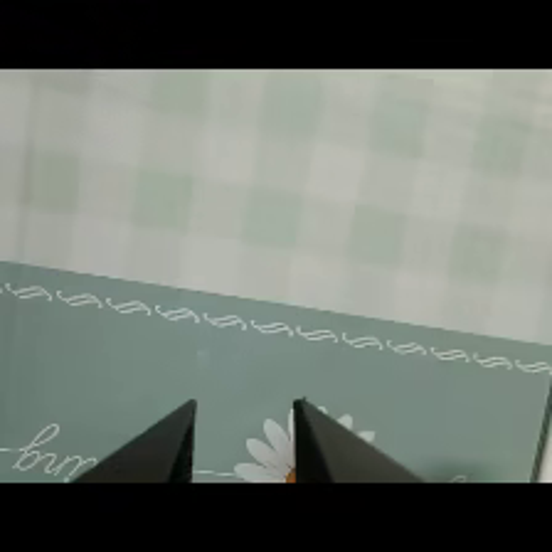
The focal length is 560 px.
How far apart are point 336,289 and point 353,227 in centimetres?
4.8

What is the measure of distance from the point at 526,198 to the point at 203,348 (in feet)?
0.890

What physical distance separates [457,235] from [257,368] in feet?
0.599

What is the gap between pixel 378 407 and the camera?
0.436 meters

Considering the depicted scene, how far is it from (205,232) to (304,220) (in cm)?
7.3

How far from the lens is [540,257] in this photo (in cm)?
43.8

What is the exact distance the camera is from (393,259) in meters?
0.426

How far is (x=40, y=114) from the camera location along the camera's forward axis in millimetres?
394

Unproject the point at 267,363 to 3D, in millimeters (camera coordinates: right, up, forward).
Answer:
(21, -42, 426)

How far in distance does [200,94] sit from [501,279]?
0.266 meters

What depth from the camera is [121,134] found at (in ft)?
1.313

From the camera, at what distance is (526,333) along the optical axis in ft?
1.450

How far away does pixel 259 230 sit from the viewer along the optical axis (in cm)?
41.6

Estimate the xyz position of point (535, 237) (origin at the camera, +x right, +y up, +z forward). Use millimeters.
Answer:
(228, 54, 436)

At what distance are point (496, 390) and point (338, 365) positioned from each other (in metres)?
0.127

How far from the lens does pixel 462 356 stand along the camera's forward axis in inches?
17.20

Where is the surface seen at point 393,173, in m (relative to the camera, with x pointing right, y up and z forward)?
(0.114, 0.100, 0.421)

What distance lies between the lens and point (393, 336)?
431 millimetres
